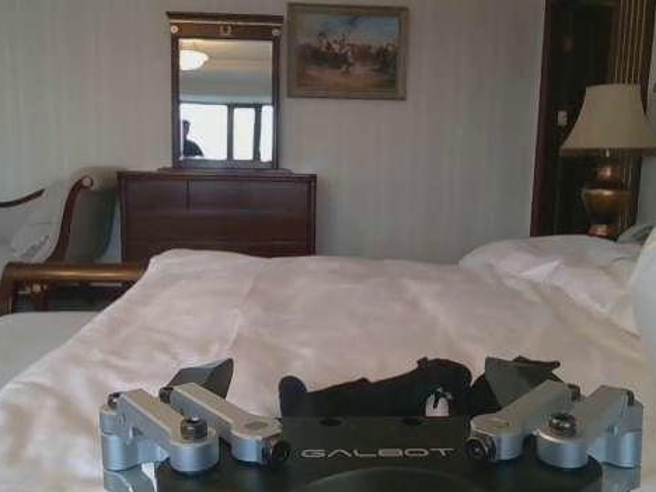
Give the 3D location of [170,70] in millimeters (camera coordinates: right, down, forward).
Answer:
(-1030, -1147, 3597)

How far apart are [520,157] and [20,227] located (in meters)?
3.38

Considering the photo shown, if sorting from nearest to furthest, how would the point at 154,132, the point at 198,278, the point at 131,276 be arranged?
the point at 198,278, the point at 131,276, the point at 154,132

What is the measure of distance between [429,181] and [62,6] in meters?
2.67

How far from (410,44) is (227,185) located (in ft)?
5.22

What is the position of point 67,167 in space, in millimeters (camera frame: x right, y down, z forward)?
(-1721, -520, 3645)

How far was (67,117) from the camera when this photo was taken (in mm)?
3601

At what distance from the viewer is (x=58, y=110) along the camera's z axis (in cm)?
359.1

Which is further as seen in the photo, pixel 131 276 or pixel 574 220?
pixel 574 220

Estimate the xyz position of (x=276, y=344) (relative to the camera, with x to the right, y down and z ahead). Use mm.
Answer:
(-83, 159, 899)

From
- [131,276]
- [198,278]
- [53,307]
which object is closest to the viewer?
[198,278]

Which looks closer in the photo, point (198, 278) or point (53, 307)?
point (198, 278)

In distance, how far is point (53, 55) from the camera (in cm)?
354.3

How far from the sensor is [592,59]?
11.823 ft

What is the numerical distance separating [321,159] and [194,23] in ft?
3.92

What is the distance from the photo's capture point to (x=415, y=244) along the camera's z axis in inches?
153.89

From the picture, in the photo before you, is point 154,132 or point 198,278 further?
point 154,132

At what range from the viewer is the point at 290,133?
373.6 centimetres

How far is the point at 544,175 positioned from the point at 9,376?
343.9cm

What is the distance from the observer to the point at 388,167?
12.539ft

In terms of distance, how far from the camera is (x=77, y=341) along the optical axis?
915 millimetres

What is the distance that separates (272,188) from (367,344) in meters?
2.48

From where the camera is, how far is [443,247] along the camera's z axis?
392.7cm
